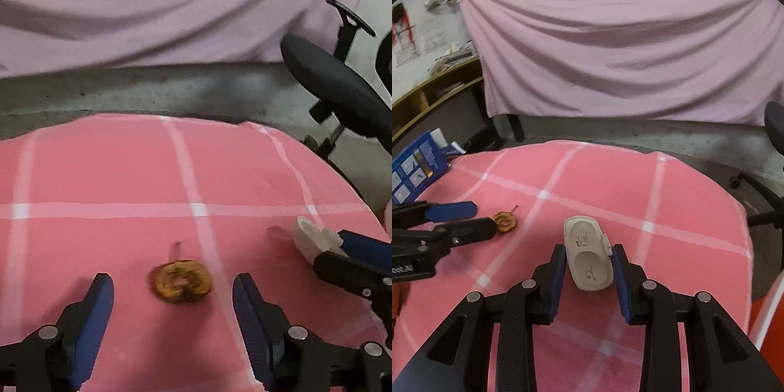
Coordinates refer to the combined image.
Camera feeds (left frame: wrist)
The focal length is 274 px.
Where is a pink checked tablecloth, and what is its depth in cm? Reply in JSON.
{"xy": [103, 173], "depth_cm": 17.0}
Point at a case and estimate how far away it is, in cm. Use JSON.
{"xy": [313, 239], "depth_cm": 15.9}
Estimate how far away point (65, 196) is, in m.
0.153
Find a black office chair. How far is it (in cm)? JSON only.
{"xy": [388, 82], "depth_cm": 67.8}
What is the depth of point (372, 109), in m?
0.488
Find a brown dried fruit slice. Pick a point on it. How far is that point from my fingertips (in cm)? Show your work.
Where the fingertips would meet: pixel (170, 282), depth ~ 13.1 cm
Brown dried fruit slice: pixel (181, 288), depth ~ 13.5 cm
Forward = object depth - fingertip depth = 13.5 - 13.1 = 0.4 cm
Right of the fingertips ~ 0.6 cm
Down from the fingertips ~ 0.4 cm
Straight-line distance = sqrt(forward**2 + right**2 + down**2) = sqrt(0.4**2 + 0.6**2 + 0.4**2) = 0.8 cm
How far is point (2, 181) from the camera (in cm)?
14.6
